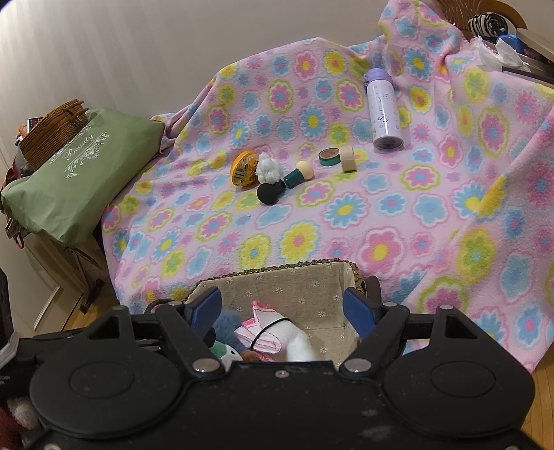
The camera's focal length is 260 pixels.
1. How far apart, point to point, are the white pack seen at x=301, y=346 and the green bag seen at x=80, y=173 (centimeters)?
about 61.6 cm
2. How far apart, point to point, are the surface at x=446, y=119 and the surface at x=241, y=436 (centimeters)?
about 51.1 cm
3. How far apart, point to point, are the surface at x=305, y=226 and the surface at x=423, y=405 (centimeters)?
about 32.2 cm
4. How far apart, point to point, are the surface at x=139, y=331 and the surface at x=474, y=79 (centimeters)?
about 44.9 cm
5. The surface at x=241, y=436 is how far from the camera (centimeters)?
about 3.6 cm
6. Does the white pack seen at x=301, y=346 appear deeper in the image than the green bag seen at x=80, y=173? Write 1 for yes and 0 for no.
0
